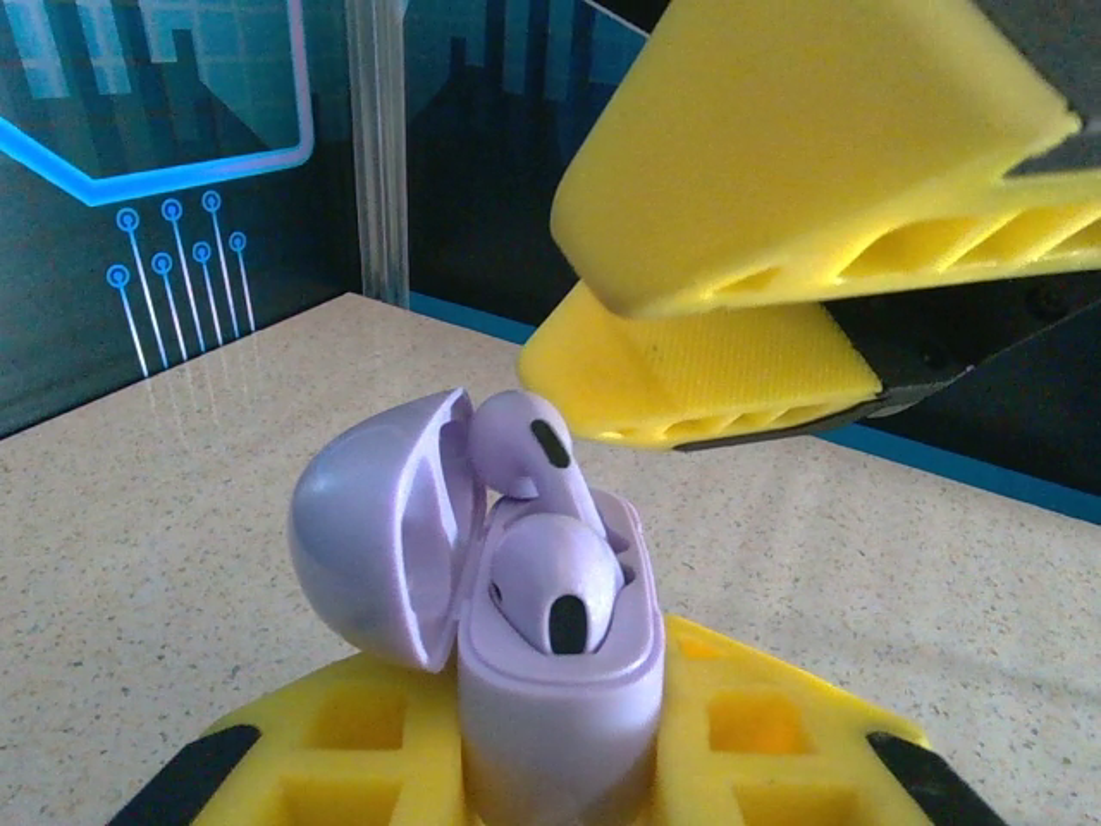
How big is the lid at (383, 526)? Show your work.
Physical size: about 2.6 cm
Edges: (353, 644), (416, 399)
Size in the image = sqrt((416 - 353)^2 + (644 - 399)^2) = 253 px
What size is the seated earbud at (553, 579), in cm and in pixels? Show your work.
Physical size: about 1.2 cm
Edges: (532, 644), (574, 520)
Size in the image = sqrt((574 - 532)^2 + (644 - 520)^2) = 131 px
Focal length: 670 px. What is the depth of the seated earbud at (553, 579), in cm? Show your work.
Distance = focal length * physical size / size in the image = 670 * 1.2 / 131 = 6.1 cm
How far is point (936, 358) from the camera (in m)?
0.121
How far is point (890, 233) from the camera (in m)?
0.065
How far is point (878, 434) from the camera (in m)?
0.579
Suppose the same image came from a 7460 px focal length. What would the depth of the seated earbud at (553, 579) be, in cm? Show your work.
Distance = focal length * physical size / size in the image = 7460 * 1.2 / 131 = 68.3 cm
